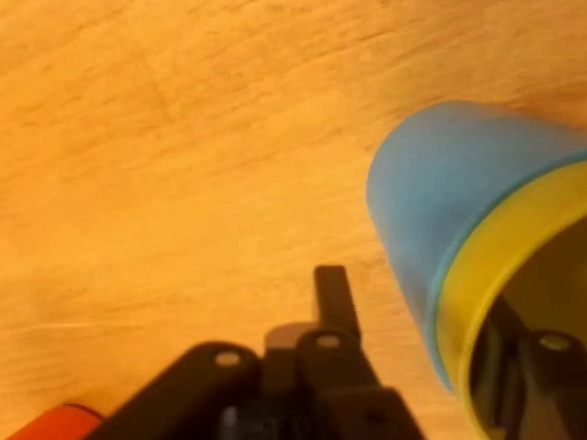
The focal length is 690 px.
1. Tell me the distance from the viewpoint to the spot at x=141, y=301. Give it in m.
0.33
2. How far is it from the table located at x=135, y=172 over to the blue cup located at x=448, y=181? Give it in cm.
17
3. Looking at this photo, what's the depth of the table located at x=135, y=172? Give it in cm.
31
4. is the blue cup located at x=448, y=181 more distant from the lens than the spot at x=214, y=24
no
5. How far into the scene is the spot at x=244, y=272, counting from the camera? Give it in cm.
31
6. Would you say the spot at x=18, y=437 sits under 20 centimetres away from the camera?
no
